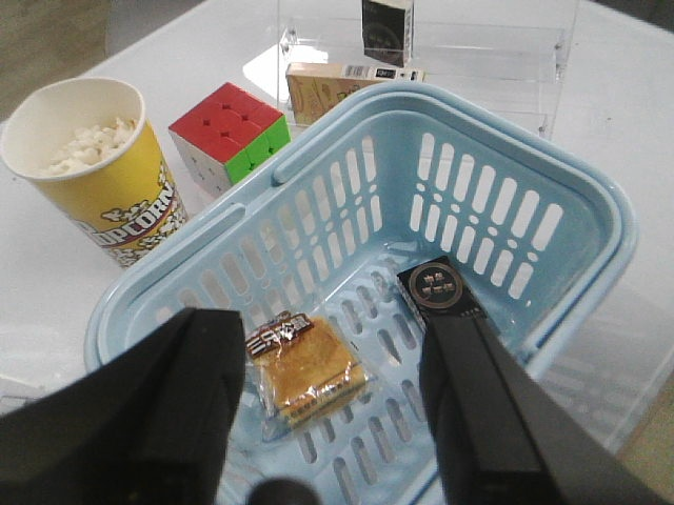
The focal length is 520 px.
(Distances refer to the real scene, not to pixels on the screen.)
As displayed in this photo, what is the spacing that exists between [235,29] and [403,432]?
618 mm

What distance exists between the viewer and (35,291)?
547 millimetres

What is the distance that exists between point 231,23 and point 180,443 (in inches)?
31.60

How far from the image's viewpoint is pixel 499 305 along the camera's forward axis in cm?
48.5

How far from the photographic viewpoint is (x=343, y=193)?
0.44m

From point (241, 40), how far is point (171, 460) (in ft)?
2.51

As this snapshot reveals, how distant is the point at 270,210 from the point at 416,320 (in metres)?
0.19

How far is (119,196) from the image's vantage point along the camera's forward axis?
43.6 cm

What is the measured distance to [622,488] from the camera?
66 millimetres

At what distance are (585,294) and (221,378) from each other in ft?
0.86

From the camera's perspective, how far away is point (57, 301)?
539mm

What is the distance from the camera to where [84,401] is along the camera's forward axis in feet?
0.25

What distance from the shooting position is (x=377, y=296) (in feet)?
1.66

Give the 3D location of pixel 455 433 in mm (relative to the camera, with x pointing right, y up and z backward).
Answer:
(19, -34, -86)

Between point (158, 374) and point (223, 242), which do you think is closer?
point (158, 374)

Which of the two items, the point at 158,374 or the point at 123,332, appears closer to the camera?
the point at 158,374

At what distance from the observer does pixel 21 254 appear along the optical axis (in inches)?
22.70

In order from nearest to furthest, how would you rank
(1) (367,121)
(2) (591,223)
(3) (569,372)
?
(2) (591,223) → (1) (367,121) → (3) (569,372)

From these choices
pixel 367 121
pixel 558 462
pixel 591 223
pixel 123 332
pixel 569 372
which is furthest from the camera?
pixel 569 372

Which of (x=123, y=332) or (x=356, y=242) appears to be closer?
(x=123, y=332)

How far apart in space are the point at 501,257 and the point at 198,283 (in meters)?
0.27

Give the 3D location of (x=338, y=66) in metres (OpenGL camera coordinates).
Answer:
(0.001, 0.181, -0.577)

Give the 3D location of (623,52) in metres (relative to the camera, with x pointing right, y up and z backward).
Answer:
(0.376, 0.233, -0.684)
